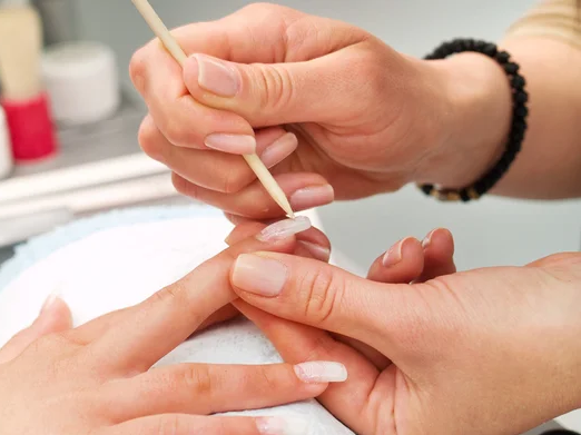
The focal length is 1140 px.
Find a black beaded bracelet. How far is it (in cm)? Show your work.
Location: (514, 126)
Edges: (478, 198), (493, 45)
Size in the image = sqrt((493 - 478)**2 + (198 - 45)**2) = 154 px
Physical size ~ 5.8 cm
Depth = focal length * physical size / size in the image = 1140 * 5.8 / 154 = 42.9 cm
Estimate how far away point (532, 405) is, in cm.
33.1
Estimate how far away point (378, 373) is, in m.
0.35
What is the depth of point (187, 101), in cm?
34.6
